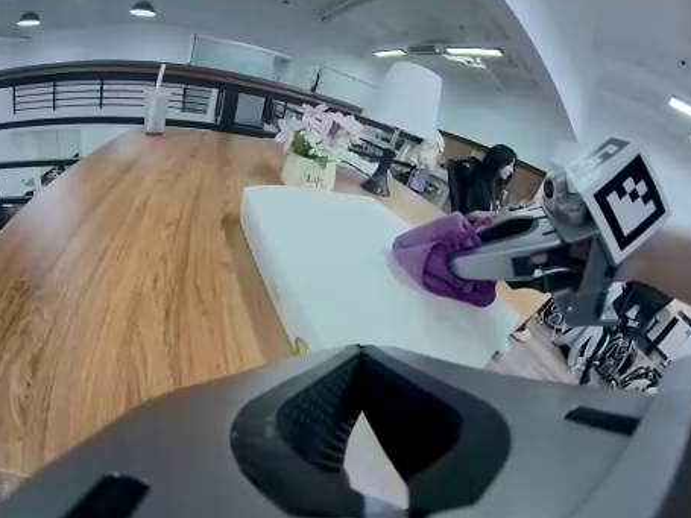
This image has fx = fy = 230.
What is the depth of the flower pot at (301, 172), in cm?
53.2
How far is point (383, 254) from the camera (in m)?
0.269
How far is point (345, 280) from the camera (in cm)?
20.7
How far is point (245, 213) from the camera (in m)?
0.294
